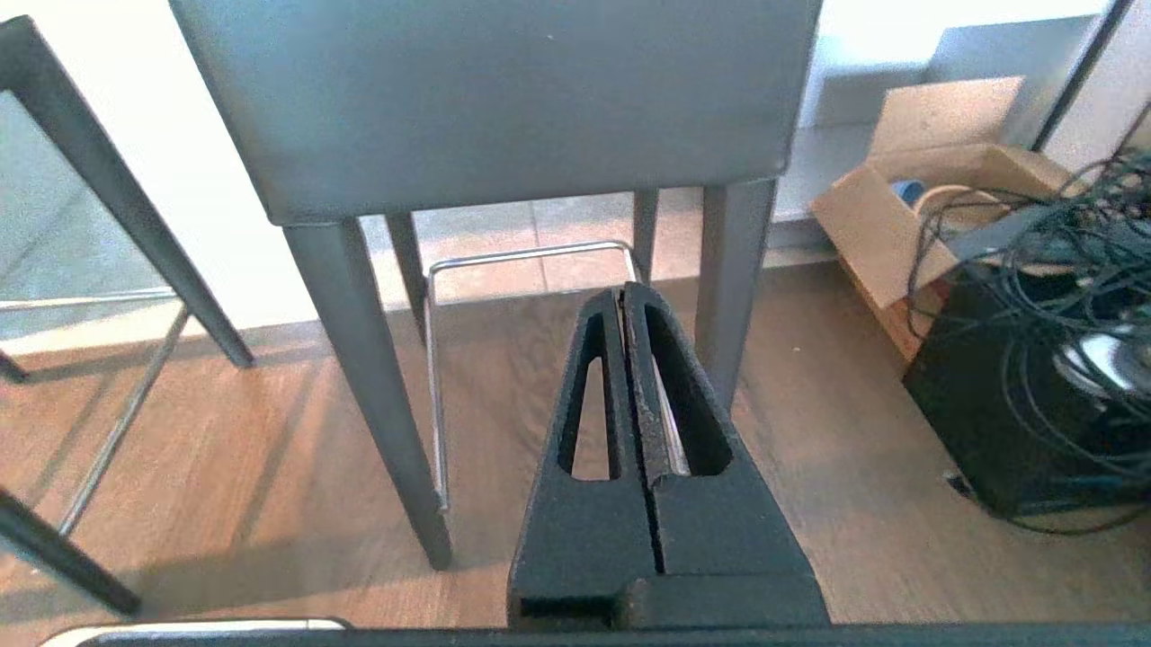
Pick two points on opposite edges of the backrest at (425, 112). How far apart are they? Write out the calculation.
True size ≈ 36.8 cm
Opposite edges: (220, 112), (796, 112)
Apparent size = 796 − 220 = 576 px
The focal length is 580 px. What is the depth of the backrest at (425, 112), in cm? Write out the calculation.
Distance from the camera = focal length × true size ÷ apparent size = 580 × 36.8 ÷ 576 = 37.1 cm
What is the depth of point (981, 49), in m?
1.12
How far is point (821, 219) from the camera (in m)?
1.03
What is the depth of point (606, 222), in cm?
129.0
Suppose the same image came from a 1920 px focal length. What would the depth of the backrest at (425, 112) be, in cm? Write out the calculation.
Distance from the camera = focal length × true size ÷ apparent size = 1920 × 36.8 ÷ 576 = 122.7 cm
